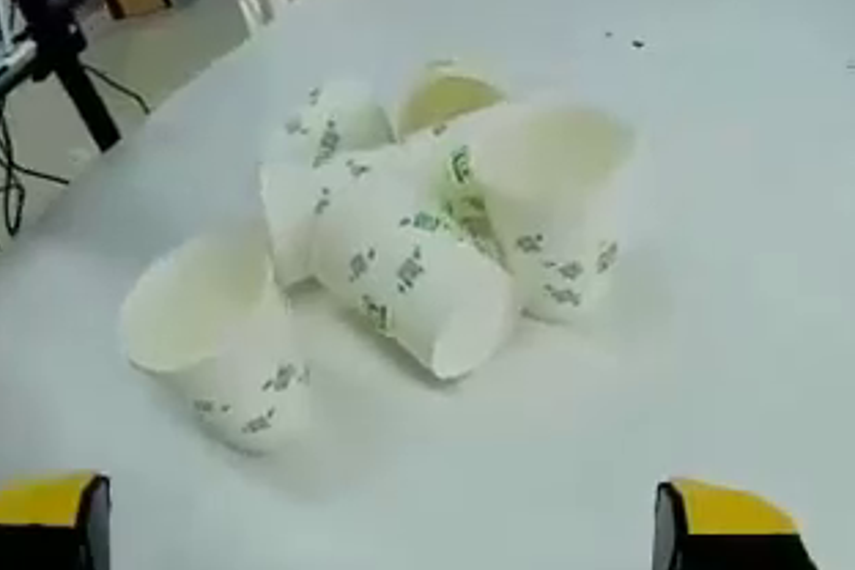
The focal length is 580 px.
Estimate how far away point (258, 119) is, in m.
0.535
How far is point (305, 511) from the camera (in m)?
0.223
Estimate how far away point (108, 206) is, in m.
0.491
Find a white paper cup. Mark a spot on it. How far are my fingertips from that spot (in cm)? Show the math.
Where the fingertips would meet: at (425, 437), depth ≈ 12.8 cm
White paper cup: at (390, 256), depth ≈ 24.9 cm
Ahead = object depth - fingertip depth = 24.9 - 12.8 = 12.1 cm
Right of the fingertips ≈ -0.6 cm
Down from the fingertips ≈ -3.2 cm
Straight-line distance = √(ahead² + right² + down²) = √(12.1² + (-0.6)² + (-3.2)²) = 12.5 cm
